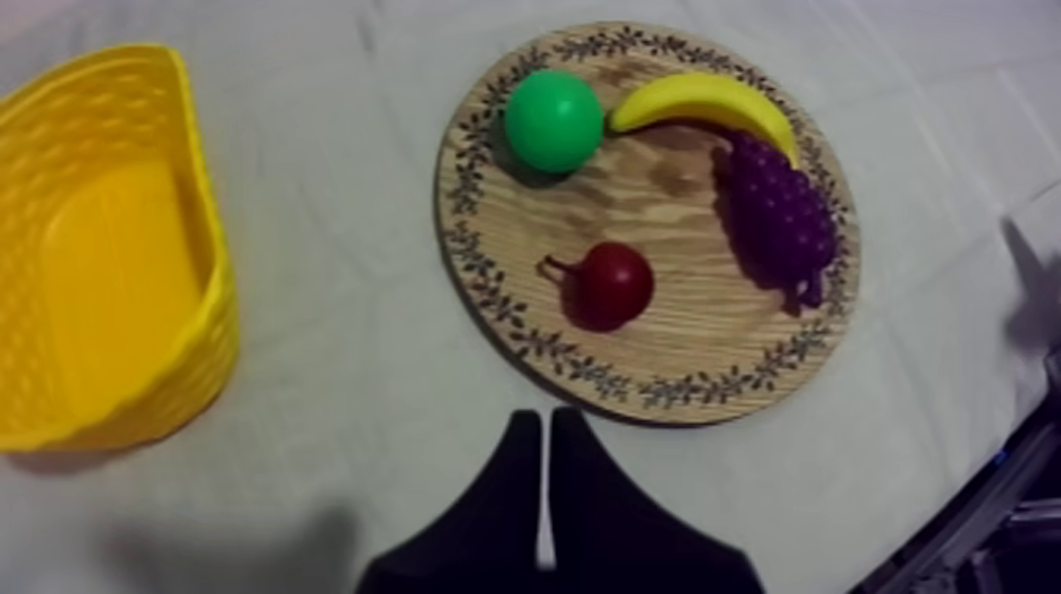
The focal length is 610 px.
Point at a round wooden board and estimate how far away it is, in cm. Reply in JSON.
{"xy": [679, 340], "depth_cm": 39.2}
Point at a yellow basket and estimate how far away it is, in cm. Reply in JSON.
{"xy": [109, 300], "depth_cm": 34.6}
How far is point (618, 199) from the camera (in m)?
0.424
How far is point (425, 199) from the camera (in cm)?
40.5
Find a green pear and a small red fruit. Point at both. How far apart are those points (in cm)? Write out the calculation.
Green pear: pixel (553, 120), depth ≈ 37.2 cm
Small red fruit: pixel (613, 285), depth ≈ 35.6 cm
Difference across the image ≈ 10.9 cm
Depth difference = 37.2 − 35.6 = 1.6 cm
Total distance = √(difference across the image² + depth difference²) = √(10.9² + 1.6²) = 11.0 cm
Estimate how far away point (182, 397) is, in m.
0.283
